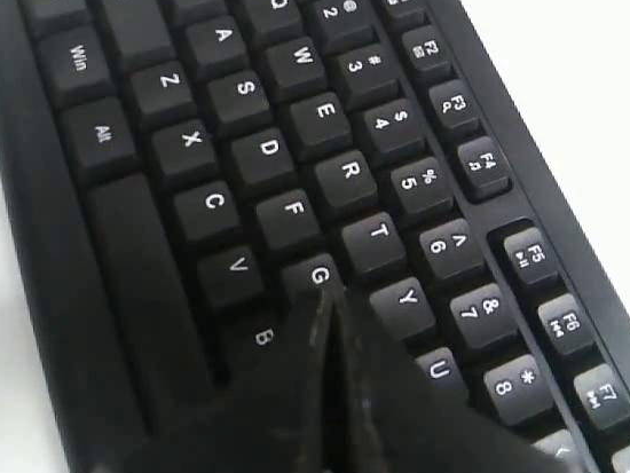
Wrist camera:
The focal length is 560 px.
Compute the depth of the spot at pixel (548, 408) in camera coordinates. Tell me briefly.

The distance between the lens and the spot at pixel (548, 408) is 142 millimetres.

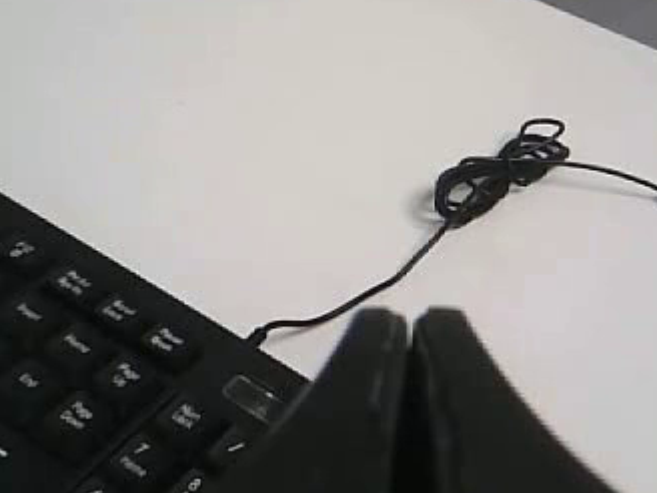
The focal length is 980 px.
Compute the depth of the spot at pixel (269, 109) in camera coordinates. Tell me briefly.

The distance between the lens and the spot at pixel (269, 109) is 487 millimetres.

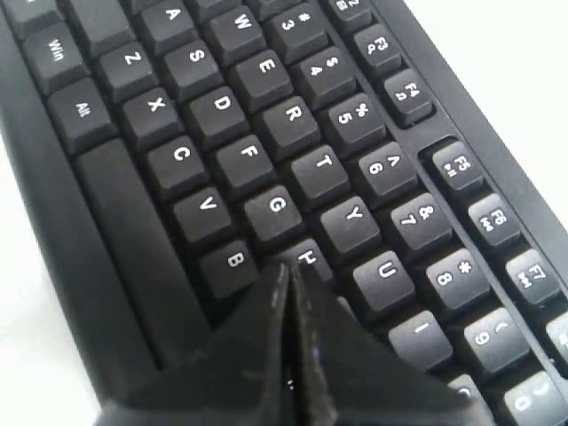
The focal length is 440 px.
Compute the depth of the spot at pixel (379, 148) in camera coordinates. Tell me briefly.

The distance between the lens and the spot at pixel (379, 148) is 136 millimetres.

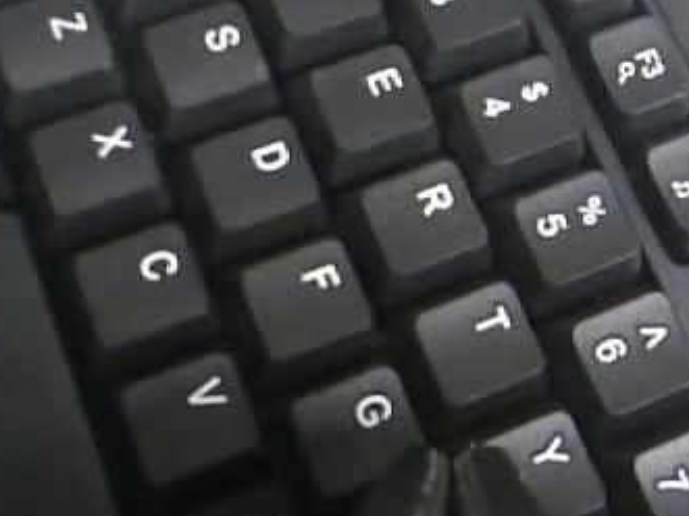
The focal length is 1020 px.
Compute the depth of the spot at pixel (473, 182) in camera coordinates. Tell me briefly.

The distance between the lens and the spot at pixel (473, 182) is 143 millimetres.

